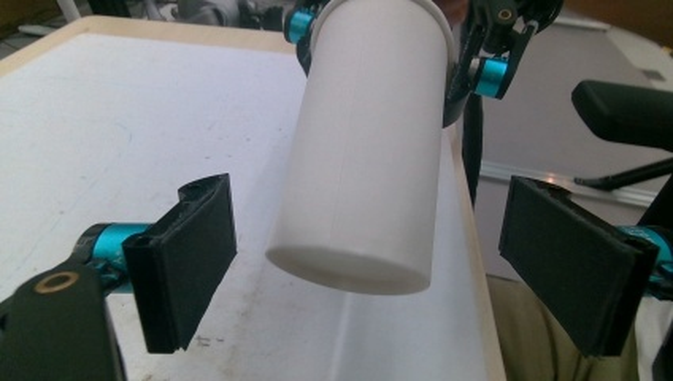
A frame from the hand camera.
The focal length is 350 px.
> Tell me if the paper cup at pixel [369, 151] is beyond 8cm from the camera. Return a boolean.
true
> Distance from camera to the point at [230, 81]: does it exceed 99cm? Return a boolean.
false
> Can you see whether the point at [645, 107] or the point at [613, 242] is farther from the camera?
the point at [645, 107]
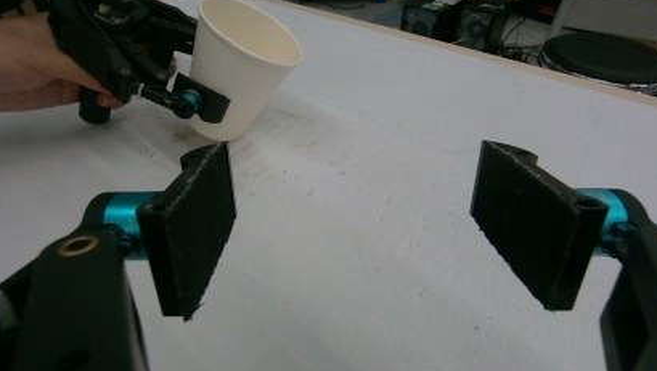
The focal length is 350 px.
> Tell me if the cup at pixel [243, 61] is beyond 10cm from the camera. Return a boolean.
true
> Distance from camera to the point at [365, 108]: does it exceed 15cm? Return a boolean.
true
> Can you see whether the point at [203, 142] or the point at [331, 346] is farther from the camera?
the point at [203, 142]
